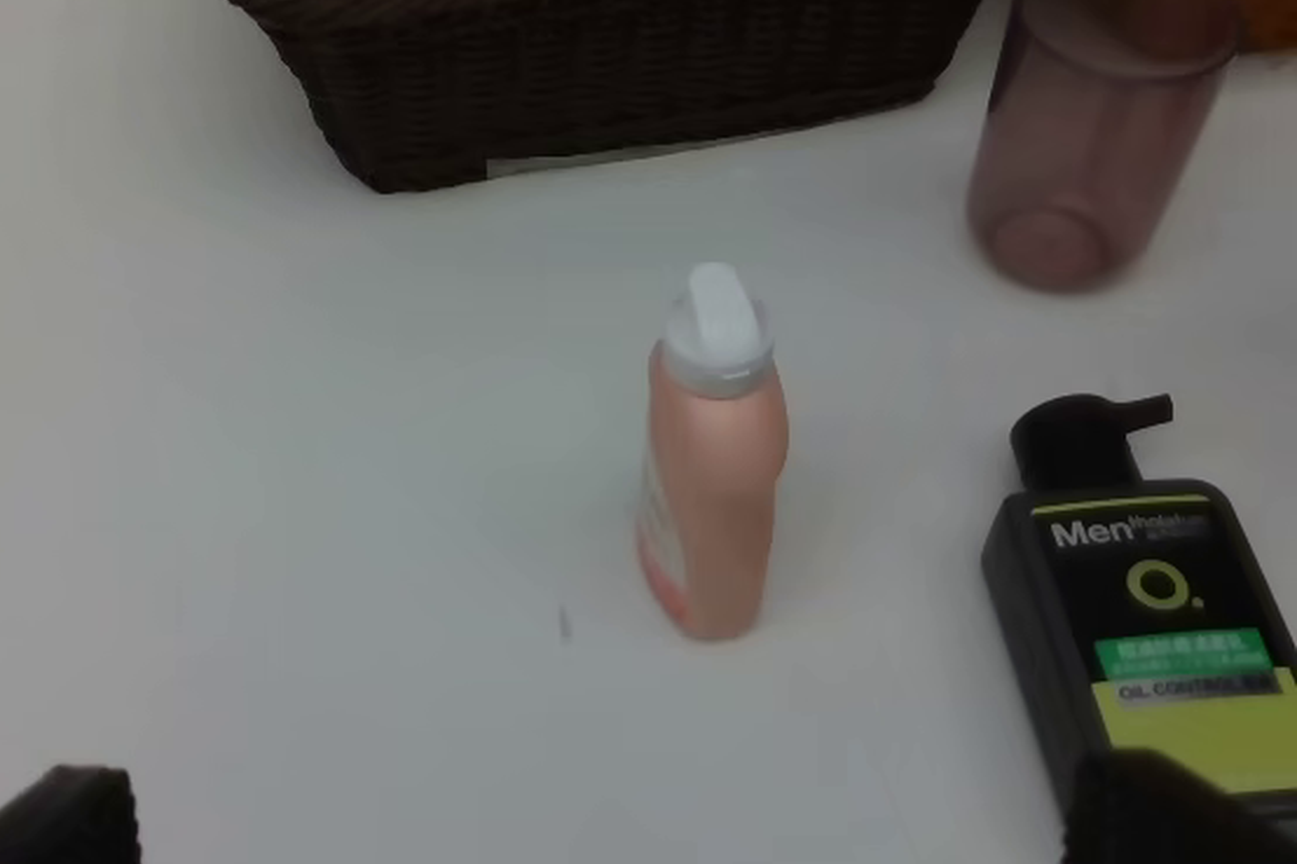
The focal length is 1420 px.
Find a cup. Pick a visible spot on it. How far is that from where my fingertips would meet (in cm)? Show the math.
Where the fingertips would meet: at (598, 804), depth ≈ 12.4 cm
Cup: at (1089, 125), depth ≈ 43.4 cm
Forward = object depth - fingertip depth = 43.4 - 12.4 = 31.0 cm
Right of the fingertips ≈ 15.7 cm
Down from the fingertips ≈ -13.1 cm
Straight-line distance = √(forward² + right² + down²) = √(31.0² + 15.7² + (-13.1)²) = 37.1 cm
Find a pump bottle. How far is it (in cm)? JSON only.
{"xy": [1143, 640], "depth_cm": 37.1}
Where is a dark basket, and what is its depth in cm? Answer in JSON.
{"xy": [619, 5], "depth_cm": 47.4}
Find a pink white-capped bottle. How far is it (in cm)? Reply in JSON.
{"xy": [715, 474], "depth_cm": 35.6}
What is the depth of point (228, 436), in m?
0.47
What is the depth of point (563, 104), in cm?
51.2
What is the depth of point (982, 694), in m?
0.41
